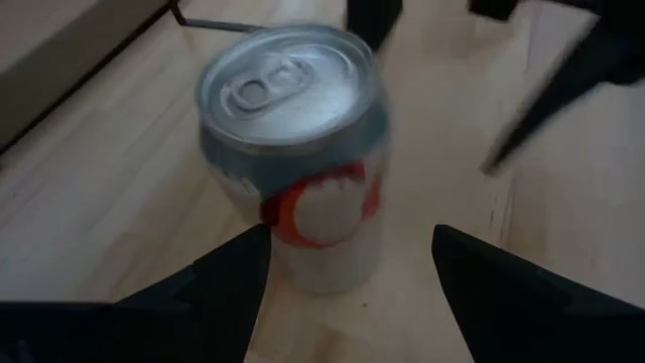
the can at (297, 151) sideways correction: 2 centimeters left
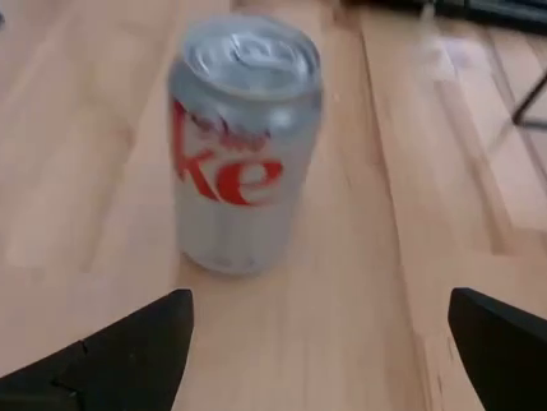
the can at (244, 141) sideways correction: 3 centimeters left
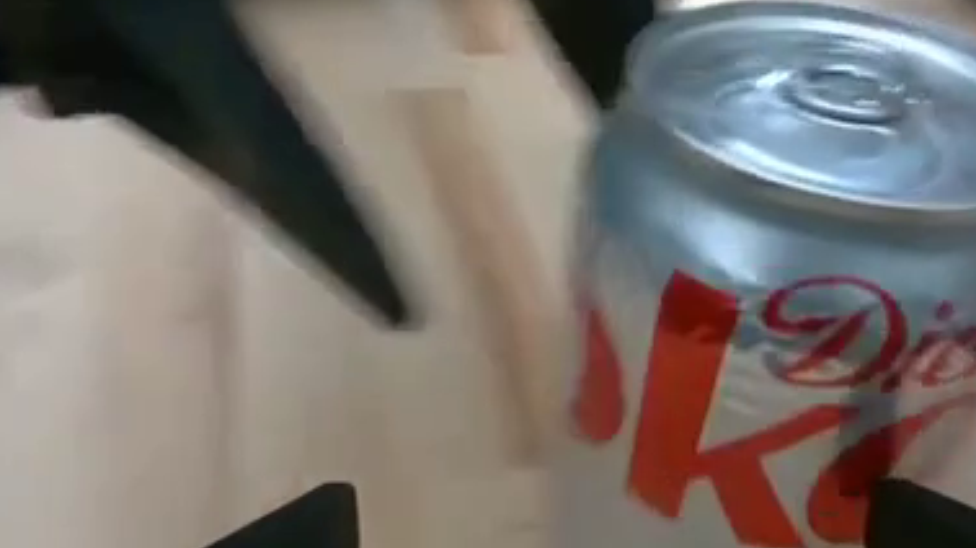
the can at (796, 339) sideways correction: 2 centimeters right
